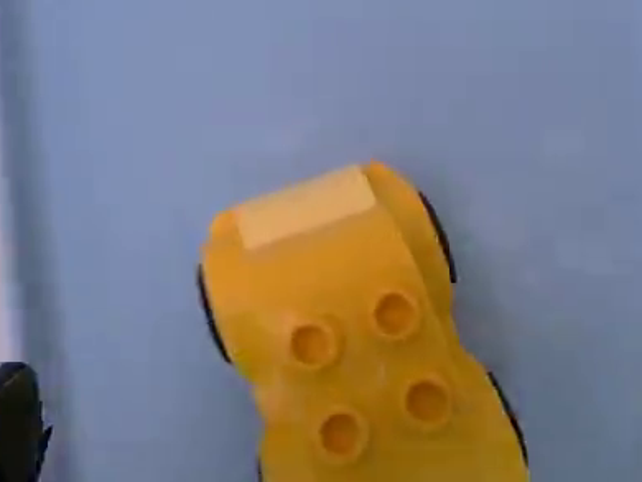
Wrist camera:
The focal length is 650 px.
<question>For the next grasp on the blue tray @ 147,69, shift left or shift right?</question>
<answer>Left.</answer>
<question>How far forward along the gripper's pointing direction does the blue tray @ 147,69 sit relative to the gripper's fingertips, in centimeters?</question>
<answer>~12.5 cm.</answer>
